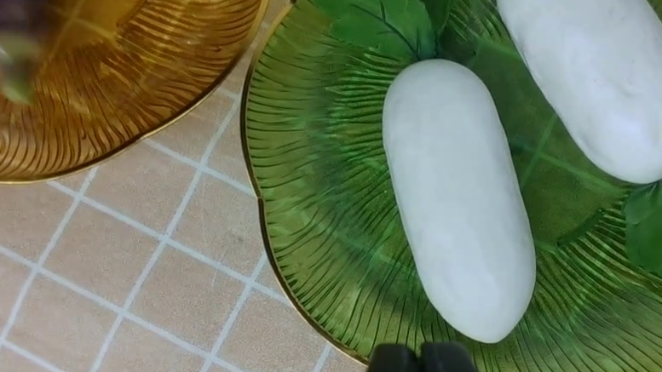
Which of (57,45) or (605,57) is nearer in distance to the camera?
(605,57)

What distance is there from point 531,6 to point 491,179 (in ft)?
0.261

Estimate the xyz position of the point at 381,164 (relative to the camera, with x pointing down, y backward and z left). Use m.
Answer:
(-0.010, -0.376, -0.025)

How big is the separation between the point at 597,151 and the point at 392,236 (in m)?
0.103

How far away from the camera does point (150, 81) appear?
15.49 inches

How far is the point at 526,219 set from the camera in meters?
0.335

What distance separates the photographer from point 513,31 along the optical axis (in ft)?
1.145

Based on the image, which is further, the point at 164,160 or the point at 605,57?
the point at 164,160

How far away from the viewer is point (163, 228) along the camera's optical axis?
0.386 m

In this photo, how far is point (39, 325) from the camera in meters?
0.386

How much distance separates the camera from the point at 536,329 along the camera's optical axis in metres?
0.350

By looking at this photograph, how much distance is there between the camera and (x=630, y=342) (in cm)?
33.5

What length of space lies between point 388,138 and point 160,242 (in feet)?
0.414

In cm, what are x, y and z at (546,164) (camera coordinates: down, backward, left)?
(-1.0, -36.8, -10.4)

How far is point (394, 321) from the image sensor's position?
35.6 cm

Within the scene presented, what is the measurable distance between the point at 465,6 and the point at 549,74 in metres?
0.064

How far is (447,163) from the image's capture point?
0.323 meters

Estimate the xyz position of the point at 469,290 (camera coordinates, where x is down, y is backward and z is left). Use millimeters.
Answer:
(44, -321, -58)

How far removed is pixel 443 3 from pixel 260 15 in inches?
3.42

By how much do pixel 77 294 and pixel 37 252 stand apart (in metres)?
0.029
